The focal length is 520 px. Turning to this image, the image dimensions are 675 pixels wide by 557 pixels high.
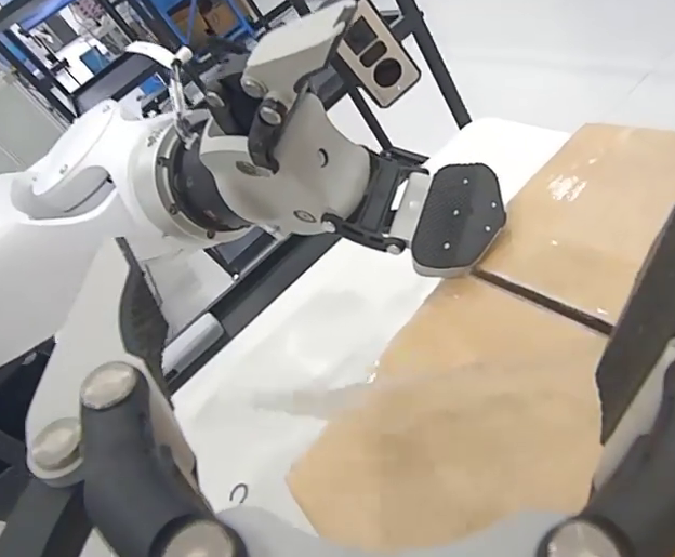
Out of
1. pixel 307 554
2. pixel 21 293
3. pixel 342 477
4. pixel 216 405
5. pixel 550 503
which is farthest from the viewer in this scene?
pixel 216 405

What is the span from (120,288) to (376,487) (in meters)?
0.142

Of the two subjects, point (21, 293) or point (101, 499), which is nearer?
point (101, 499)

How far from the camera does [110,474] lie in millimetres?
78

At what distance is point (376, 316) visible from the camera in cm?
51.5

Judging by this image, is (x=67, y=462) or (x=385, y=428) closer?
(x=67, y=462)

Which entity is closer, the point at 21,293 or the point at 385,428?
the point at 385,428

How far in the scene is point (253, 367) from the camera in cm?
56.8

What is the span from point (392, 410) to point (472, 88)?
5.713 ft

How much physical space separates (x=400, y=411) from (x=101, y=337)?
0.153m

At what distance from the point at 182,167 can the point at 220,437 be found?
32.7 centimetres

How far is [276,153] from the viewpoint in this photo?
21.8cm

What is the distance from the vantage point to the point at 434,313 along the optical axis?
251 millimetres

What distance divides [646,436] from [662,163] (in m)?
0.200

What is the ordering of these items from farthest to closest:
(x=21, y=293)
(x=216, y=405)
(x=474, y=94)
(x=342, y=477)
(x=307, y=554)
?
(x=474, y=94), (x=216, y=405), (x=21, y=293), (x=342, y=477), (x=307, y=554)

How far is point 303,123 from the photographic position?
0.739 feet

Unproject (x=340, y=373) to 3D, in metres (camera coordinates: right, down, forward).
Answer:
(0.002, 0.088, 0.497)

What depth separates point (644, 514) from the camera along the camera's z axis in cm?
6.3

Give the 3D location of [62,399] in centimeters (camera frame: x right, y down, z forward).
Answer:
(-4.3, 1.9, 9.3)

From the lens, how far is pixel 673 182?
212 mm

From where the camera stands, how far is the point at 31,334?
1.091ft

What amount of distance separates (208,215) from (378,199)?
0.087m

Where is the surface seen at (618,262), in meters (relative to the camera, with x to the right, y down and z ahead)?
(0.114, -0.003, 0.206)
